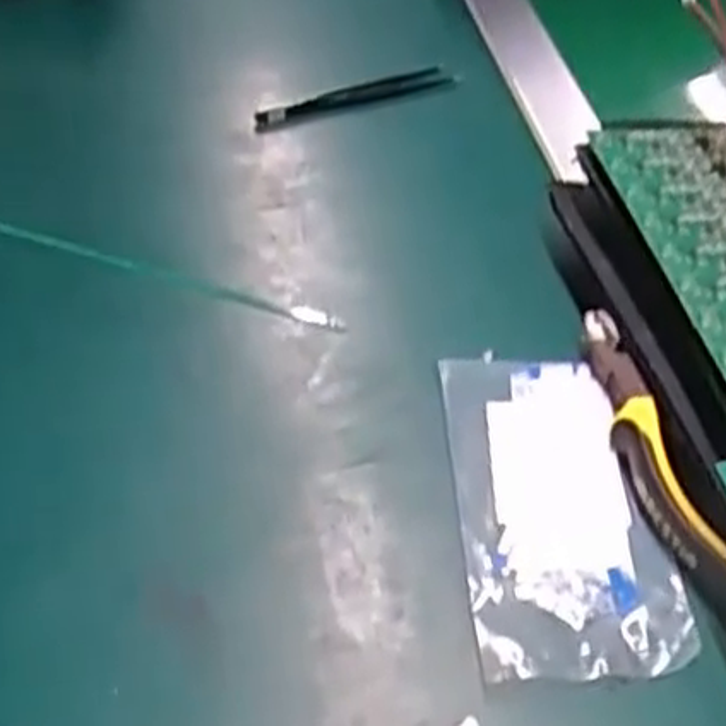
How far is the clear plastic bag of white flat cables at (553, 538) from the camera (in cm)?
47.8
